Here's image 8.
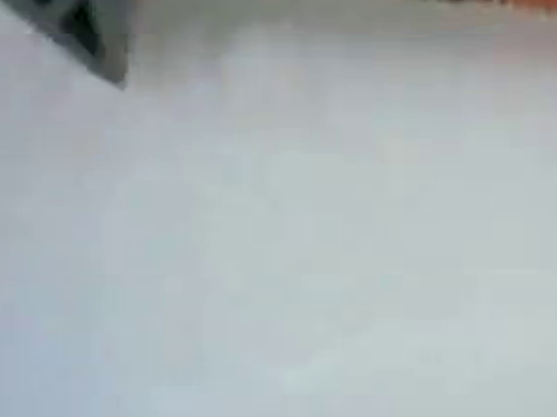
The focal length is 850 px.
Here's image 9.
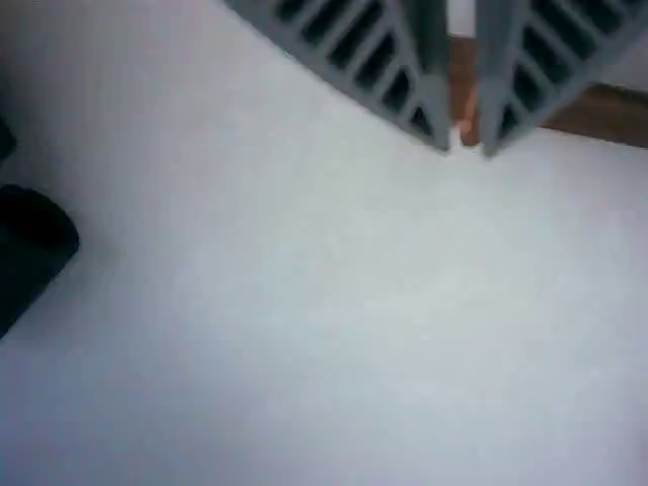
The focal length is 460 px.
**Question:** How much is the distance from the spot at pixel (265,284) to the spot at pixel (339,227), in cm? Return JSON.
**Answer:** {"value_cm": 4.0}

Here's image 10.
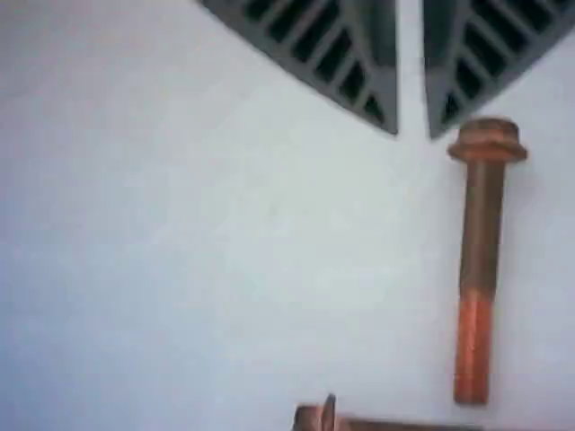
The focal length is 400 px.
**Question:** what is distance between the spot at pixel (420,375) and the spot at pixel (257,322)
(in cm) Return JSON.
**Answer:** {"value_cm": 11.0}

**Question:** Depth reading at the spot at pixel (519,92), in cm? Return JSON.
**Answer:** {"value_cm": 22.7}

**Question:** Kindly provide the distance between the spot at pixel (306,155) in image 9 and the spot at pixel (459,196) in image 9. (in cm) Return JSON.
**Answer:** {"value_cm": 6.5}

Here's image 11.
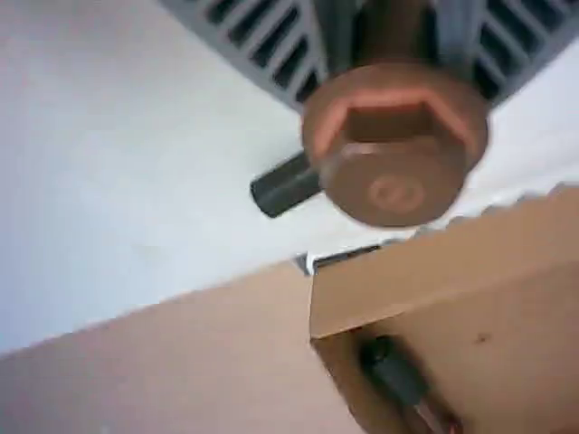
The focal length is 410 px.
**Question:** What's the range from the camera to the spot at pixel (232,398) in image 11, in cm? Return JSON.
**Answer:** {"value_cm": 27.8}

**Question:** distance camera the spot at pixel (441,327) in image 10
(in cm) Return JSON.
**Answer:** {"value_cm": 25.4}

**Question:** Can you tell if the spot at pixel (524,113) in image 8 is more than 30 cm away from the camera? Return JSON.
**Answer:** {"value": false}

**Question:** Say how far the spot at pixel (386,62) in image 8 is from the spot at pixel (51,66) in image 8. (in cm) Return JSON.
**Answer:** {"value_cm": 7.1}

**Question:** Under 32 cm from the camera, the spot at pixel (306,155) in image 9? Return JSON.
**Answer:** {"value": true}

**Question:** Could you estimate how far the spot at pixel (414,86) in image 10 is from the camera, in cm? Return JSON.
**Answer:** {"value_cm": 22.9}

